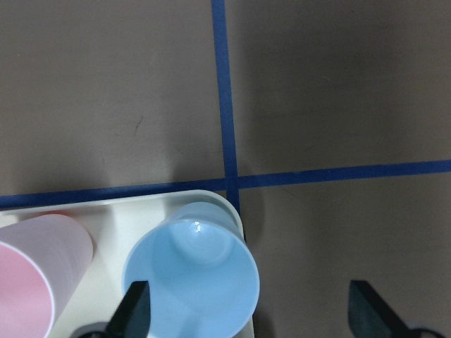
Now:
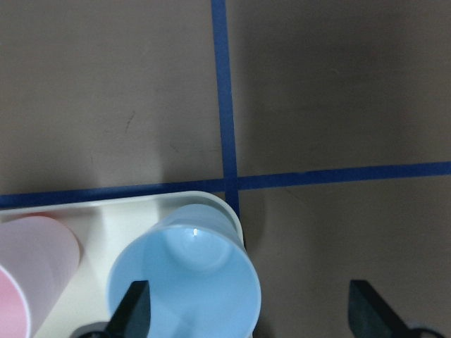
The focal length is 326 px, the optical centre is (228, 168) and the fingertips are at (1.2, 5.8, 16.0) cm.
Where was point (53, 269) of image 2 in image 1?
[71, 262]
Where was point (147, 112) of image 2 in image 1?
[154, 117]
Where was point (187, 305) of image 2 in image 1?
[193, 295]
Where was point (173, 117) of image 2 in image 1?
[178, 123]
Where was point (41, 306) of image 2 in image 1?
[63, 295]
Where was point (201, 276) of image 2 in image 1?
[206, 269]
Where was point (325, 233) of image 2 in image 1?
[320, 229]
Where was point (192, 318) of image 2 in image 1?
[198, 306]
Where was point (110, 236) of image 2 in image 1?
[121, 232]
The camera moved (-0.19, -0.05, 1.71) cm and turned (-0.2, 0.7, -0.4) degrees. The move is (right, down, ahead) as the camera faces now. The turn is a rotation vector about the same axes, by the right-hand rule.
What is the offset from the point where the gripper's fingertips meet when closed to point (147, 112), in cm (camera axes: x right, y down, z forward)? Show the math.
Match in image 1: (154, 117)
Lens distortion: small
Corrected for the turn = (154, 117) rotated by (0.2, -0.7, 0.4) degrees = (150, 115)
Disparity in x = 150 − 147 = 3 px, too small to triangulate
Estimated depth ≈ 20.8 cm
Right of the camera = (x − centre x) × depth ÷ focal length = (147 − 228) × 20.8 ÷ 326 = -5.2 cm
Down from the camera = (y − centre y) × depth ÷ focal length = (112 − 168) × 20.8 ÷ 326 = -3.6 cm
Offset = (right, down, depth) − fingertips = (-5.2, -3.6, 20.8) − (1.2, 5.8, 16.0) = (-6.4, -9.4, 4.8) cm
Between the fingers? no
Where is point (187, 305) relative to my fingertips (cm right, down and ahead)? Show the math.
Match in image 1: (193, 295)
Lens distortion: small, but the parallax is too slight for a reliable depth
Estimated depth ≈ 18.8 cm
Right of the camera = (x − centre x) × depth ÷ focal length = (187 − 228) × 18.8 ÷ 326 = -2.4 cm
Down from the camera = (y − centre y) × depth ÷ focal length = (305 − 168) × 18.8 ÷ 326 = 7.9 cm
Offset = (right, down, depth) − fingertips = (-2.4, 7.9, 18.8) − (1.2, 5.8, 16.0) = (-3.6, 2.1, 2.8) cm
Between the fingers? no
